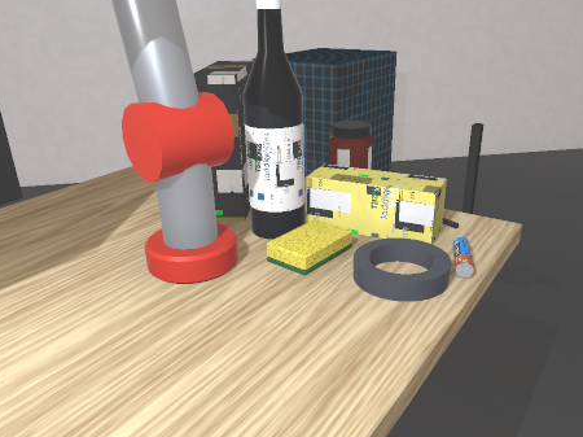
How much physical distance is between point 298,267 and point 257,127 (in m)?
0.182

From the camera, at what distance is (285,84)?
2.109 ft

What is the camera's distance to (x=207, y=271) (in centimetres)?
60.2

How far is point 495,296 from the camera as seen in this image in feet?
7.090

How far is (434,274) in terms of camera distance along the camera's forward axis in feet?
1.836

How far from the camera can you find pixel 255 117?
0.653m

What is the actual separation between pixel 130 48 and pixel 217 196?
260mm

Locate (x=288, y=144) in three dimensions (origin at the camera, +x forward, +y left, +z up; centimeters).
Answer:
(66.4, 0.4, 9.3)

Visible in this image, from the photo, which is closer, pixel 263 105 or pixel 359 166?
pixel 263 105

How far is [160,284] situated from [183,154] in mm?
156

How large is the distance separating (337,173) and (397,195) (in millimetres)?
101

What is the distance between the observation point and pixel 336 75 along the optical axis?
236.5 cm

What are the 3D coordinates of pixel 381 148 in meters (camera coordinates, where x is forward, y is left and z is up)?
(2.896, -0.495, 0.385)

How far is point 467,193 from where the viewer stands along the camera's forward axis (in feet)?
8.906

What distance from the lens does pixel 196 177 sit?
58.3 cm

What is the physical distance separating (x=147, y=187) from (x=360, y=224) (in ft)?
1.346

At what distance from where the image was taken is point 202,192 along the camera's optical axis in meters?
0.594

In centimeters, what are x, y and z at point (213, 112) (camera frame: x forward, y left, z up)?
(57.6, 8.5, 11.5)

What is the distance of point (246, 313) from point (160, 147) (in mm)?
190
